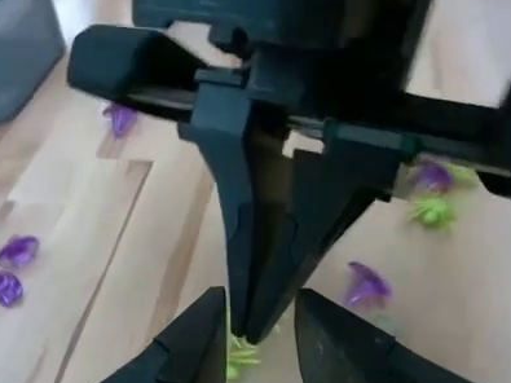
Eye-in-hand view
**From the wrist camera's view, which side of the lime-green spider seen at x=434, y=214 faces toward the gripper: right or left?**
Left

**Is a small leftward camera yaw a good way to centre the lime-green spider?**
No

